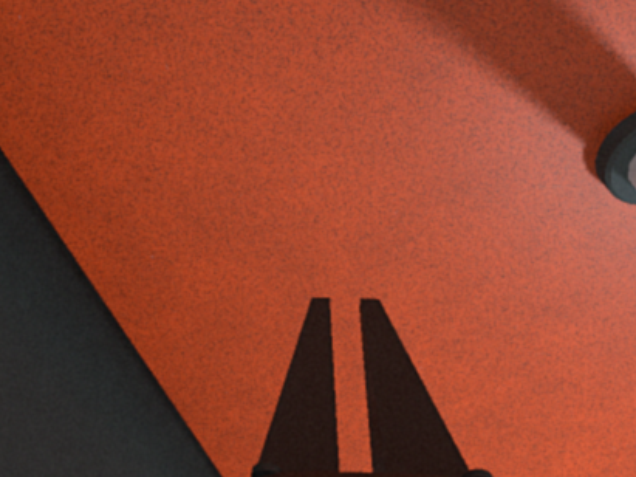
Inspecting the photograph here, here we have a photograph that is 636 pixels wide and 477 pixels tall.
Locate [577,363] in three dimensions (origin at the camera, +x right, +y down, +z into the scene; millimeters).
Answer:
(300, 141, 619)

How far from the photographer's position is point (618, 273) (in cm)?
52.2

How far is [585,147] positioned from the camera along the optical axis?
42.4cm

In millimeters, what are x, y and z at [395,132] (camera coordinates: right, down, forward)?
(63, -87, 407)

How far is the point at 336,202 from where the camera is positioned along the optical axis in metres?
0.452

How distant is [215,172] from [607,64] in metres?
0.315

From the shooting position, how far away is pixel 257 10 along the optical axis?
33.7cm

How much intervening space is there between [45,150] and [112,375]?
38.5 centimetres

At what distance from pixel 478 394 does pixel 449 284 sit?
0.206m

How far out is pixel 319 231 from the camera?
1.555 ft

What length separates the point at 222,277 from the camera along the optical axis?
1.675ft

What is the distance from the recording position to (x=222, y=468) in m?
0.772

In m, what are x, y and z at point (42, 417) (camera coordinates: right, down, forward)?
(-0.297, 0.191, 0.540)

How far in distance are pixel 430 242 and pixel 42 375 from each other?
44.0 centimetres

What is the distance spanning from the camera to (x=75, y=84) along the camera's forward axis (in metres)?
0.367

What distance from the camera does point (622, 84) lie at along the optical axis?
0.387m
